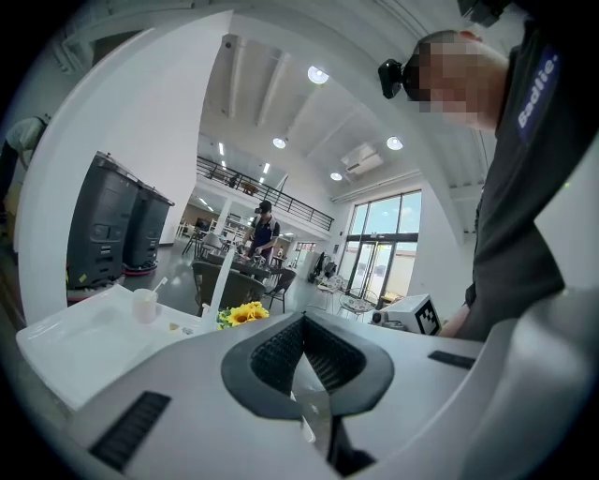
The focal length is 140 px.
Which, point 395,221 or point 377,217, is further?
point 377,217

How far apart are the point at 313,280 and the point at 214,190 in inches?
223.15

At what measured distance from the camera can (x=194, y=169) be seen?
3.022 m

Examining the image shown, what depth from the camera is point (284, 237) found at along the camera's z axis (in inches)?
267.68

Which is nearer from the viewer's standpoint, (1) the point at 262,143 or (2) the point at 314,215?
(1) the point at 262,143

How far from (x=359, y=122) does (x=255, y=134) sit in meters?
3.973

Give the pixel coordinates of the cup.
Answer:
(144, 304)

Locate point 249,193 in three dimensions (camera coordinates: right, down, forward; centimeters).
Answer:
(-223.4, -209.1, 583.5)

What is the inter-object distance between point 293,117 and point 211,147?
3.542 meters

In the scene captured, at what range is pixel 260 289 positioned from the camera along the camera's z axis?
89.3 centimetres

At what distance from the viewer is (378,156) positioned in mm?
4161

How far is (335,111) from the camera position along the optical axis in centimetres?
340.1

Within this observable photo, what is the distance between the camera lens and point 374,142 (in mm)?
3885

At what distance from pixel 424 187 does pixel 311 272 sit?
5553 mm

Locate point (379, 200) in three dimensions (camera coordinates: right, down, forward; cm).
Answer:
(331.1, -171.7, 534.3)

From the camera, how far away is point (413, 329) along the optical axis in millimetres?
153

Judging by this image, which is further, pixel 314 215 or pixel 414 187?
pixel 314 215

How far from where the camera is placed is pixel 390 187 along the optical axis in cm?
453.7
